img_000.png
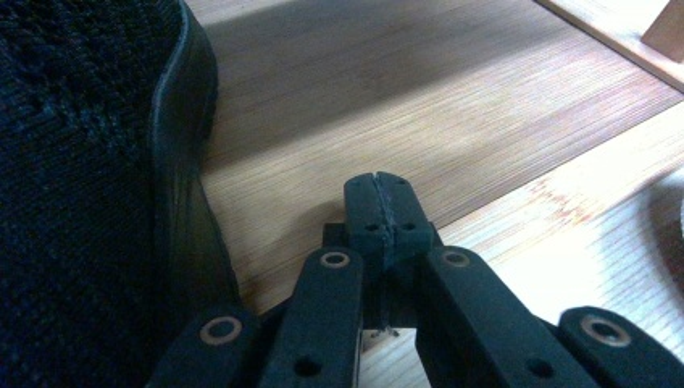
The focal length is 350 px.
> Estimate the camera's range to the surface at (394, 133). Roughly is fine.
14 cm
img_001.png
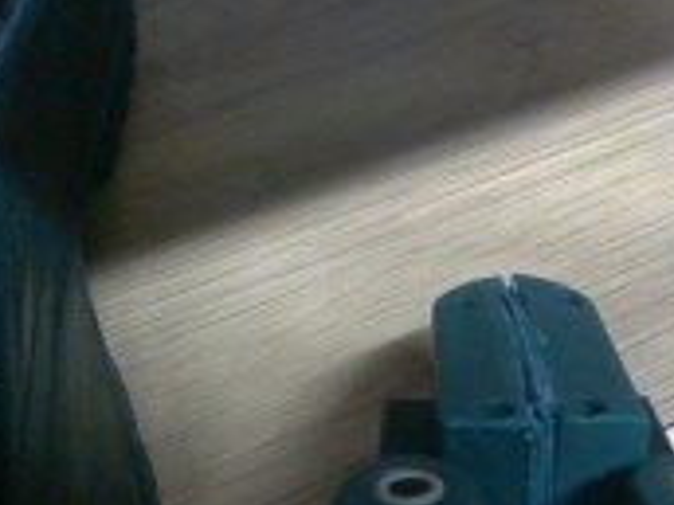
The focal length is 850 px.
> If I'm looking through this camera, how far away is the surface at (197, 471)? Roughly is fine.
11 cm
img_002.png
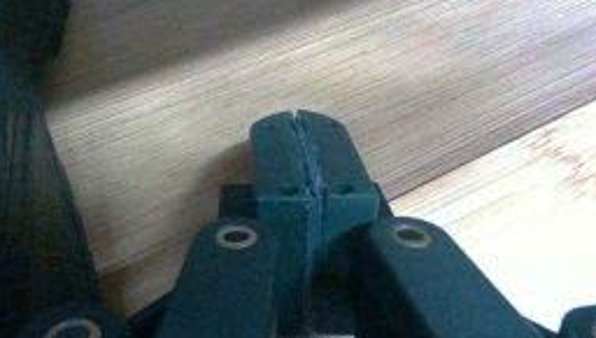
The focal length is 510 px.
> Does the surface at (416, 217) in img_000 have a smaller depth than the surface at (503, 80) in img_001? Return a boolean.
true
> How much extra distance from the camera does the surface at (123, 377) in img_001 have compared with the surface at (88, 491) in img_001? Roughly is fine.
3 cm
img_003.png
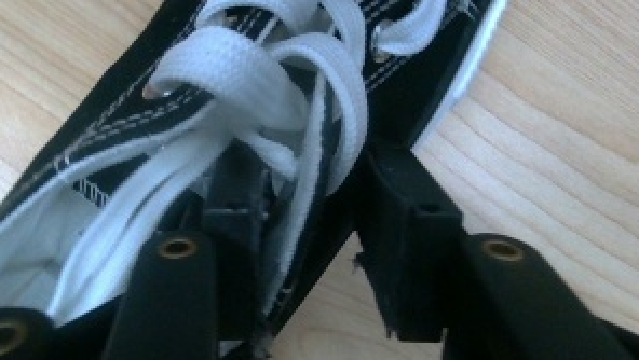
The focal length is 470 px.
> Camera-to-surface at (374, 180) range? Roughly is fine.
9 cm
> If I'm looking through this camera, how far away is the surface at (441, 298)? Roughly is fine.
8 cm
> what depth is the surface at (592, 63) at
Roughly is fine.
18 cm
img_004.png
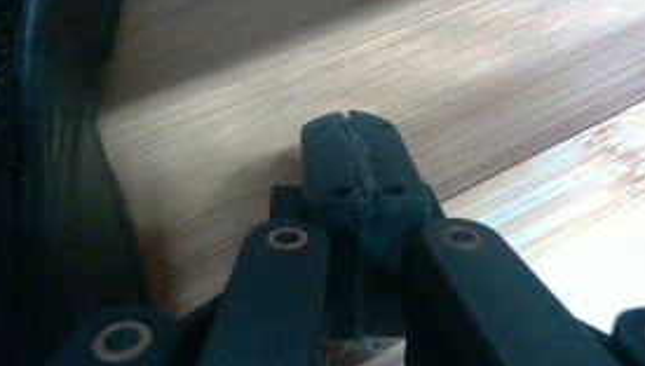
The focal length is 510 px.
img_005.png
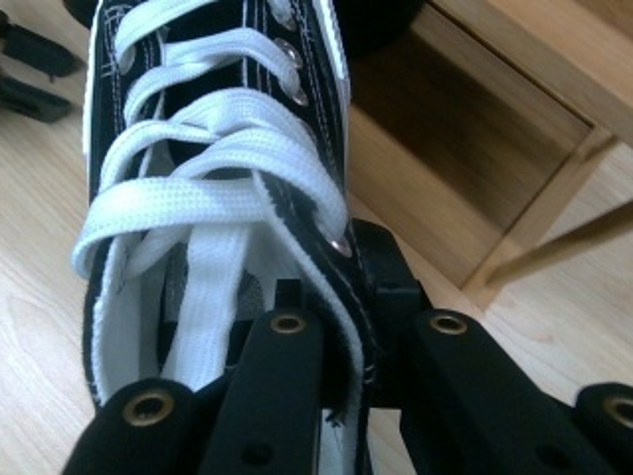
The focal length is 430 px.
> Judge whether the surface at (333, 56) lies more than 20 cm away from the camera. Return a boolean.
false
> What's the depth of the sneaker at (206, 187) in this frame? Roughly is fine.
9 cm
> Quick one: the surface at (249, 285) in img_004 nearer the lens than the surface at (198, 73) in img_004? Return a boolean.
true
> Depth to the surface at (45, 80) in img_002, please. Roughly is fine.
12 cm
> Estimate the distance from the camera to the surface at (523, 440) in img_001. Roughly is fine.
7 cm
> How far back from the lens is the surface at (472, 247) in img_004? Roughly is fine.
7 cm
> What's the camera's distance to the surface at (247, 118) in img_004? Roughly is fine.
12 cm
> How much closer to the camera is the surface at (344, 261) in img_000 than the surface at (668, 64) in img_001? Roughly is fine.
8 cm
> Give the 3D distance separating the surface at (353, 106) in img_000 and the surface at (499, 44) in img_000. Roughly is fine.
8 cm
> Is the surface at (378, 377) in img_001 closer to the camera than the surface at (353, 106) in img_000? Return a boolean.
true
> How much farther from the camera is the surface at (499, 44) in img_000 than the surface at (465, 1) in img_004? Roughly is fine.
2 cm
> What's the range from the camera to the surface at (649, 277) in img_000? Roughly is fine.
11 cm
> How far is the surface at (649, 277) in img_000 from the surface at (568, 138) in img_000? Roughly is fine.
5 cm
